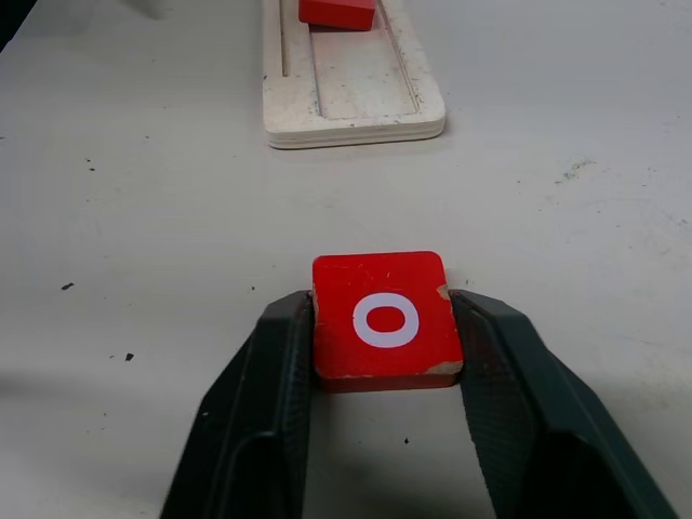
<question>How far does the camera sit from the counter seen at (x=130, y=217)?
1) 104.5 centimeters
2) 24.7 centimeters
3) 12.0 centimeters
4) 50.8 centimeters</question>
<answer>3</answer>
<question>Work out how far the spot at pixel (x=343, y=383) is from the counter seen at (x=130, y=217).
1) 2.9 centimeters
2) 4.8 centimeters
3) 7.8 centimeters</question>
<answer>3</answer>
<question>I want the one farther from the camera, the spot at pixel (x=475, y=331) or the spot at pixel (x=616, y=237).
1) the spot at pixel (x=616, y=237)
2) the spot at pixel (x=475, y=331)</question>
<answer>1</answer>
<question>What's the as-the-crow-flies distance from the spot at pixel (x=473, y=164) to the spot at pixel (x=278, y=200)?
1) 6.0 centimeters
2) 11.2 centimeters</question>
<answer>1</answer>
